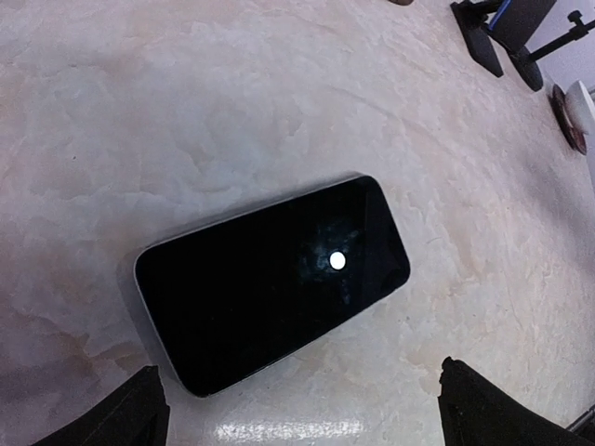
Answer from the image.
fingertips to the phone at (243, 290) along approach axis: 2.1 inches.
the phone lateral side vs the fingertips: Left.
